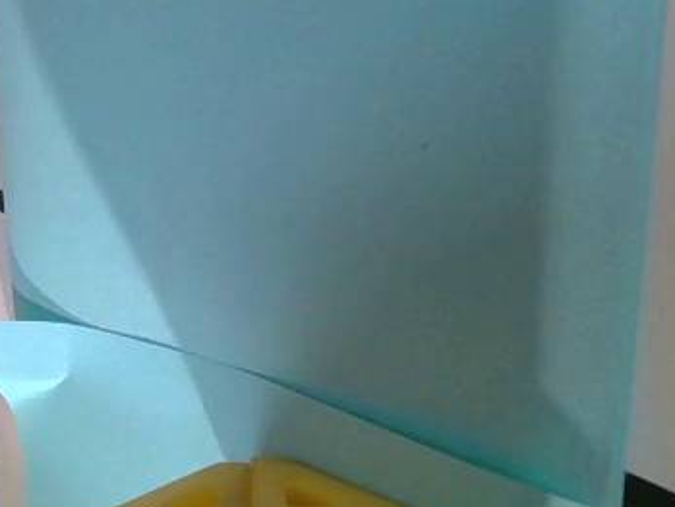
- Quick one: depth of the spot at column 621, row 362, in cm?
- About 6.5cm from the camera.
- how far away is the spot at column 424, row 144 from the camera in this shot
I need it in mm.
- Roughly 71mm from the viewpoint.
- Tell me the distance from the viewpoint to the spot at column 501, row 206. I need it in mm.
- Close to 68mm.
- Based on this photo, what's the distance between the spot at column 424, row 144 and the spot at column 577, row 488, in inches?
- Roughly 1.3in.
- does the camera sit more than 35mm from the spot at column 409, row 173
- yes
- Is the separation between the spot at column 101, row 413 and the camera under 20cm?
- yes
